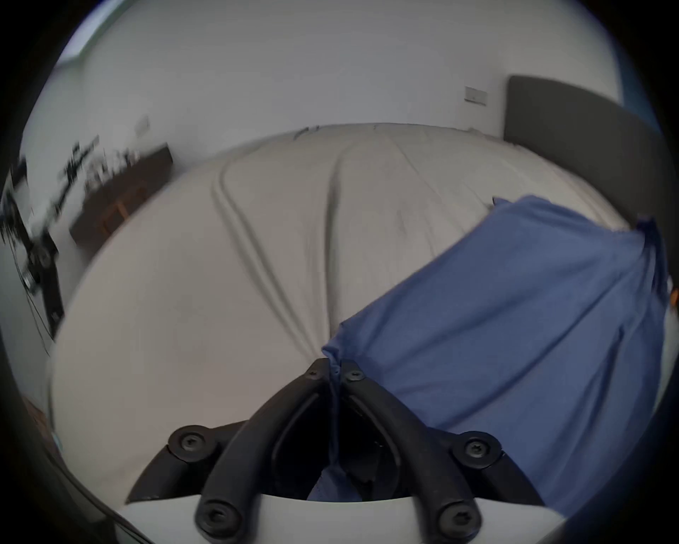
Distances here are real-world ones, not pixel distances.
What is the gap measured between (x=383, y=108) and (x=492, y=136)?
0.75m

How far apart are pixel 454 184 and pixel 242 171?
43.9 cm

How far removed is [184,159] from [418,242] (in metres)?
1.54

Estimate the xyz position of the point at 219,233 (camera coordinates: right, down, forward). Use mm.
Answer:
(-145, -48, 213)

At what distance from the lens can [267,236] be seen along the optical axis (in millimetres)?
193

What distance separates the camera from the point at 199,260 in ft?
0.60

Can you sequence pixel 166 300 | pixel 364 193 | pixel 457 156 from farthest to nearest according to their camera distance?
1. pixel 457 156
2. pixel 364 193
3. pixel 166 300

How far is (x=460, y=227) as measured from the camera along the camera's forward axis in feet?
0.59

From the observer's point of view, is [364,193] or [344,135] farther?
[344,135]

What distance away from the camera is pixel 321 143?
489mm

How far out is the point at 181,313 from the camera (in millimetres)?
137

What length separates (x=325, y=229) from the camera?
191 millimetres

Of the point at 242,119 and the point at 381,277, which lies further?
the point at 242,119

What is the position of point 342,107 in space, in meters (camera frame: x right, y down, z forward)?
(0.016, -0.898, 0.852)

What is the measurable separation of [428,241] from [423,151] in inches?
14.22

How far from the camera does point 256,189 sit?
293 millimetres

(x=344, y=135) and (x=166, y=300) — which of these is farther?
(x=344, y=135)

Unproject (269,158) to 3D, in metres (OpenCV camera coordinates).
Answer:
(-0.180, -0.292, 0.440)

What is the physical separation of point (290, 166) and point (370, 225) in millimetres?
270

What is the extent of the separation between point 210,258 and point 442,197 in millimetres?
282

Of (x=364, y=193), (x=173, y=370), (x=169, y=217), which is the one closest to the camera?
(x=173, y=370)

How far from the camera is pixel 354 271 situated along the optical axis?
150 mm

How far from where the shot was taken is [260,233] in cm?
20.0
